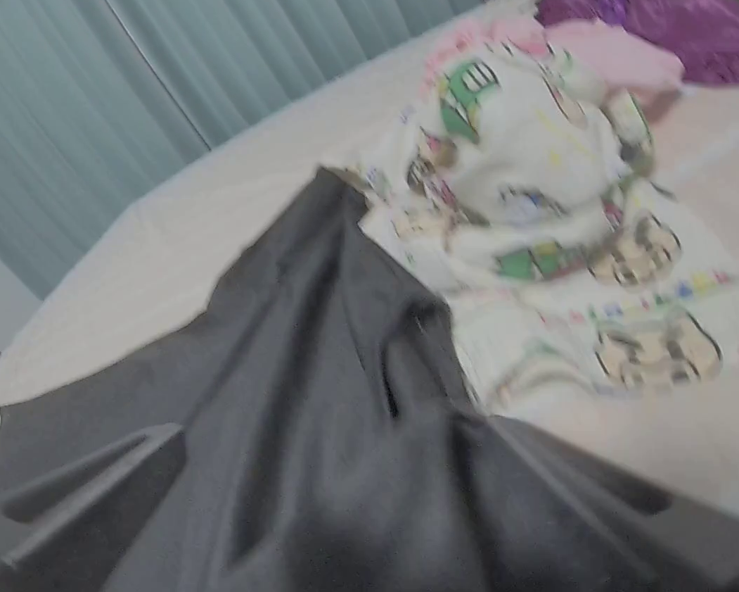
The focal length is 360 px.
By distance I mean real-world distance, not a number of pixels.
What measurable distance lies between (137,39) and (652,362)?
1749 mm

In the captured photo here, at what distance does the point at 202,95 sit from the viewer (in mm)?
1265

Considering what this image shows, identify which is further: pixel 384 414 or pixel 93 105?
pixel 93 105

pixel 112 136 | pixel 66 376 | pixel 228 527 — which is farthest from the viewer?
pixel 112 136

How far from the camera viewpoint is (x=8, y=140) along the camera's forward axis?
1186 millimetres

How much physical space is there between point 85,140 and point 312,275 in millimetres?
1789

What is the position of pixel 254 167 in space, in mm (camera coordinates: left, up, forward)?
(216, 241, 637)

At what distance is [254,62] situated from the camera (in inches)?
48.03

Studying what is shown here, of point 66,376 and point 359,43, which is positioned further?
point 359,43

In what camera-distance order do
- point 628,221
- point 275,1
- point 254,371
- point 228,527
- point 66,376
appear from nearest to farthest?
point 228,527
point 628,221
point 254,371
point 66,376
point 275,1

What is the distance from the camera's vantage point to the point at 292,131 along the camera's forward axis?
72.1 centimetres

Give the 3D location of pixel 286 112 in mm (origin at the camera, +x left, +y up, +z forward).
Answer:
(238, 534, 968)

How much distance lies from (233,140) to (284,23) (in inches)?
22.26

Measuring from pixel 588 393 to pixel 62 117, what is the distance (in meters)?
2.021

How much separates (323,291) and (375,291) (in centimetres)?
5.3

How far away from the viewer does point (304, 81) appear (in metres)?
1.300

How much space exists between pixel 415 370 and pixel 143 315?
14.32 inches

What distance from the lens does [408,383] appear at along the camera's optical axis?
0.154m

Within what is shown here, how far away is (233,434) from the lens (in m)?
0.196

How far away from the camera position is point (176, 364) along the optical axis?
0.265m

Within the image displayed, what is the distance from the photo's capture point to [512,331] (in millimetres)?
148

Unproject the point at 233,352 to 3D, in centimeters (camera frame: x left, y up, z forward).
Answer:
(9.4, -4.1, 24.7)

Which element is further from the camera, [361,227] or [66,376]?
[66,376]
